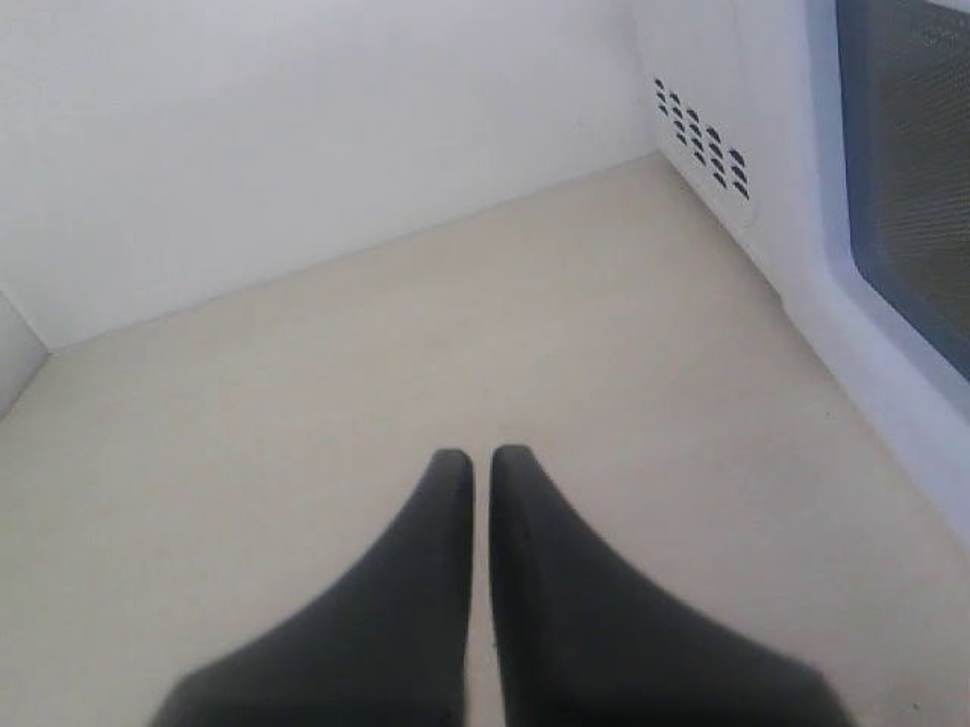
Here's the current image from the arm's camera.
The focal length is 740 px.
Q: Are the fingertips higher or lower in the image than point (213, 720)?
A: higher
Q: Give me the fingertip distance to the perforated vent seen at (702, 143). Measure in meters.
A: 0.379 meters
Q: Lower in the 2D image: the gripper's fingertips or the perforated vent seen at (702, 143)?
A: the gripper's fingertips
